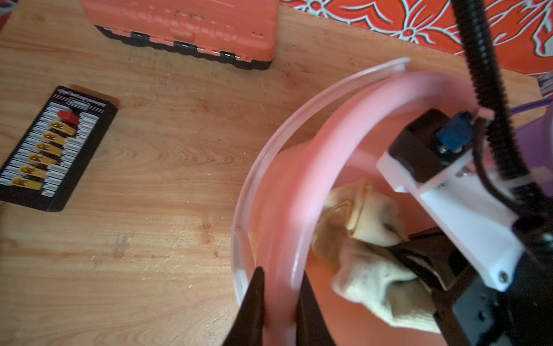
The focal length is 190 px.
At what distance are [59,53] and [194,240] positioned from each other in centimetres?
32.4

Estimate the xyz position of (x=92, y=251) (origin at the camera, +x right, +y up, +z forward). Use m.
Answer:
(-0.228, -0.095, 0.234)

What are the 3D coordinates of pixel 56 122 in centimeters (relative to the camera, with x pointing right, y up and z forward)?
(-27.4, 5.2, 23.7)

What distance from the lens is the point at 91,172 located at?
0.26 meters

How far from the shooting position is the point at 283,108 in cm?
33.7

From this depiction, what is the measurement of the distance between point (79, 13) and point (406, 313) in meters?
0.55

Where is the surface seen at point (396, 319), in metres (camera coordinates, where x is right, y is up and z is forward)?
(0.089, -0.108, 0.146)

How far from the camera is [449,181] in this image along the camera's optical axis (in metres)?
0.11

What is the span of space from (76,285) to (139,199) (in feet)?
0.35

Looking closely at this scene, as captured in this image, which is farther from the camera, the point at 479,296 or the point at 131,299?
the point at 131,299

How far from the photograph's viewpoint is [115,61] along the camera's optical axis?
0.975 ft

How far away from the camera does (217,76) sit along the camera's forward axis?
326 mm

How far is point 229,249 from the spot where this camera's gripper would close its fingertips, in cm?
19.2

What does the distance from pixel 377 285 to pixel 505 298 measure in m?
0.07

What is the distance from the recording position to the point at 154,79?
11.92 inches

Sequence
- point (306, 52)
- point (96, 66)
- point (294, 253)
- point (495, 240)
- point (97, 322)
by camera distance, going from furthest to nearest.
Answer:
point (306, 52) → point (96, 66) → point (97, 322) → point (495, 240) → point (294, 253)

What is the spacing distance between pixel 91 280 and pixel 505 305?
0.37 meters

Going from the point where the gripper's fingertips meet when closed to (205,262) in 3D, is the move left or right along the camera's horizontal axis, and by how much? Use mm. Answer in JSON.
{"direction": "left", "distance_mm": 98}

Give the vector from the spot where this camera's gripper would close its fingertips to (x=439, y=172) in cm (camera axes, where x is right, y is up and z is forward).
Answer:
(8.9, 4.8, 1.2)

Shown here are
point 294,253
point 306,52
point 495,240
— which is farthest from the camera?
point 306,52

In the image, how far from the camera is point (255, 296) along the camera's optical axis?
2.57 inches

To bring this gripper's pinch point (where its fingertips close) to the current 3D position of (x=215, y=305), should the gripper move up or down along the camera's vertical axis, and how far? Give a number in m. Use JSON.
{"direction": "down", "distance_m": 0.114}

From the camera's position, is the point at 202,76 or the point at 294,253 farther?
the point at 202,76

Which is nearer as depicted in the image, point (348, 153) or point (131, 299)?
point (348, 153)

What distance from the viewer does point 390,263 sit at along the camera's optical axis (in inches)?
5.99

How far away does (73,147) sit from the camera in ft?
0.80

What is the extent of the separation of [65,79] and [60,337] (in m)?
0.30
